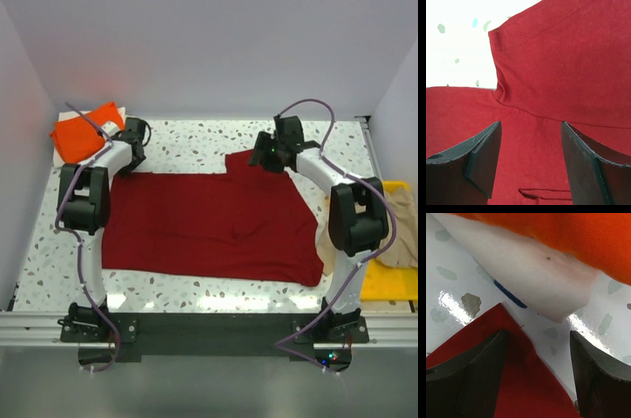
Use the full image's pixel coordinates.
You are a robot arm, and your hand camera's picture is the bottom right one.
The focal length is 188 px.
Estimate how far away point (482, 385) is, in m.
0.092
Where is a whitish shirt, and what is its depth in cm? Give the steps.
Position in the image: (530, 268)
Edge pixels: (440, 223), (588, 302)
Span in the image = √((588 - 440)² + (302 - 223)²) = 168 px
Real span ≈ 8.4 cm
Depth = focal length × real span / span in the image = 188 × 8.4 / 168 = 9.4 cm
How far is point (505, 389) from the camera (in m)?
0.158
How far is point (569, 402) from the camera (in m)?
0.163
